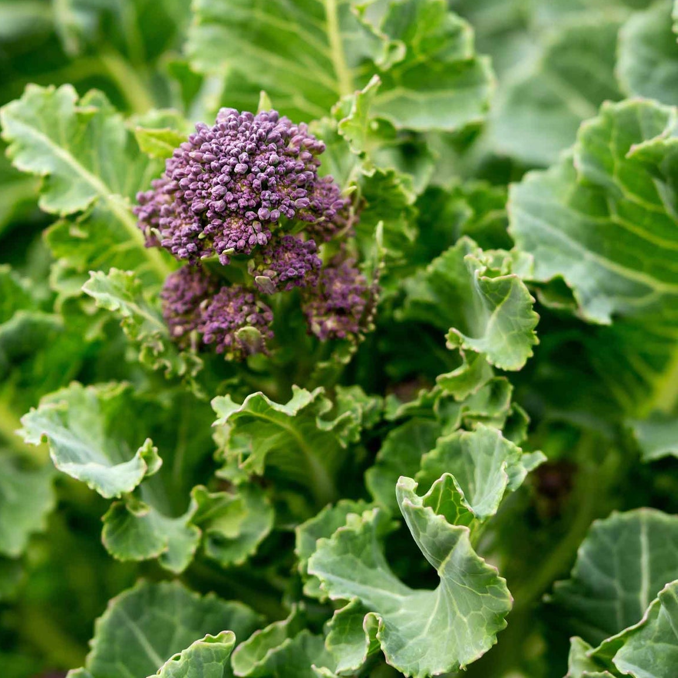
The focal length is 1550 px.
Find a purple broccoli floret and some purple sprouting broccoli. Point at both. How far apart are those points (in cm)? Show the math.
Purple broccoli floret: pixel (239, 188), depth ~ 45.0 cm
Purple sprouting broccoli: pixel (256, 227), depth ~ 44.9 cm
Gap in the image plane ~ 1.2 cm
Depth gap = 45.0 - 44.9 = 0.1 cm
Total distance = sqrt(gap in the image plane**2 + depth gap**2) = sqrt(1.2**2 + 0.1**2) = 1.2 cm
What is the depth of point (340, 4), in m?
0.53
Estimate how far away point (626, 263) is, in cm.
52.5
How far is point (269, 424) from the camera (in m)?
0.47
